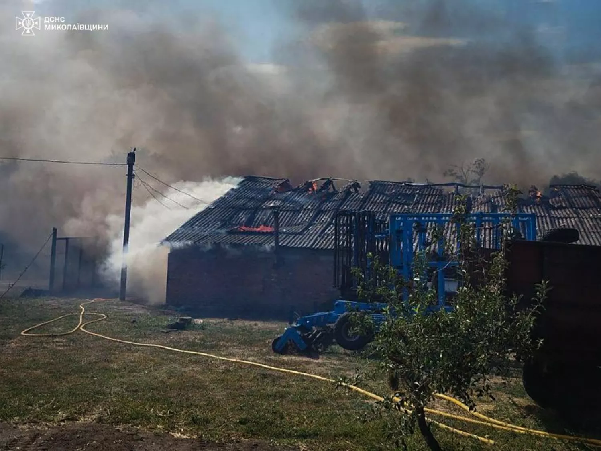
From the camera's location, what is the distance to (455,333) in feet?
15.5

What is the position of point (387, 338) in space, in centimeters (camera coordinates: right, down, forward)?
(80, 104, 503)

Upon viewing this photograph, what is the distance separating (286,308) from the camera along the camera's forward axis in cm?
2227

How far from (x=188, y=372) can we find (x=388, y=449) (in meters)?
5.11

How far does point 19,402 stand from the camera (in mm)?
7583

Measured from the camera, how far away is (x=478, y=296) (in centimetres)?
498

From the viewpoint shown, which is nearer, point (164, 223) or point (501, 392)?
point (501, 392)

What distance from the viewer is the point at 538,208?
25027 millimetres

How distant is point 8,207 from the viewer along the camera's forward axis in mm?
37726

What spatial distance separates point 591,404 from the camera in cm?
705

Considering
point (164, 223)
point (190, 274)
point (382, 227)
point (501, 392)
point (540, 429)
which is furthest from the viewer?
point (164, 223)

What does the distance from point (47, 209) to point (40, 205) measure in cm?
71

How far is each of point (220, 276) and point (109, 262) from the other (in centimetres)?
871

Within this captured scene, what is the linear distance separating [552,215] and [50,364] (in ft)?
69.9

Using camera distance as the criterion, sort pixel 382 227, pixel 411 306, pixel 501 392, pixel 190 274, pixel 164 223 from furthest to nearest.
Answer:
pixel 164 223, pixel 190 274, pixel 382 227, pixel 501 392, pixel 411 306

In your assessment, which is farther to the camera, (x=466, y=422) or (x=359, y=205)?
(x=359, y=205)

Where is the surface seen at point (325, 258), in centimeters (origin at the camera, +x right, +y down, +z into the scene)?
(102, 133, 2220)

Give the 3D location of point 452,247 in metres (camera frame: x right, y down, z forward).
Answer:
(1.59, 0.23, 5.73)

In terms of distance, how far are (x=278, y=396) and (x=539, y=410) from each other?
3.79m

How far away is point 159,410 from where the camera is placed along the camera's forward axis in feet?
24.2

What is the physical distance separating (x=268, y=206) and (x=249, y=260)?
457cm

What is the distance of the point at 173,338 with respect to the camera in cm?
1411

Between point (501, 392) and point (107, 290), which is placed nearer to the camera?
point (501, 392)
